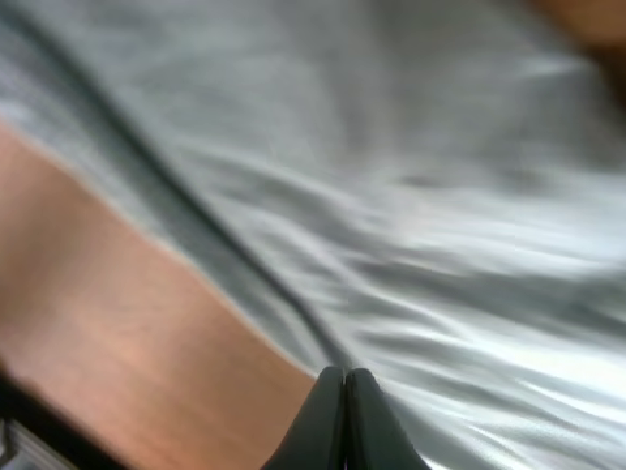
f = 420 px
1. Which has the lower depth value, point (363, 250) or point (0, 439)? Tell me briefly.
Should be point (363, 250).
2. Find out if point (59, 307) is farther than 400 mm from the camera
Write 1 for yes and 0 for no.
0
3. Depth of point (356, 391) from the viewer in mm? Tell me briefly.
I'd say 78 mm.
4. Distance of point (0, 439) relative to point (208, 341) in mm? Tell me briefly.
About 297 mm.
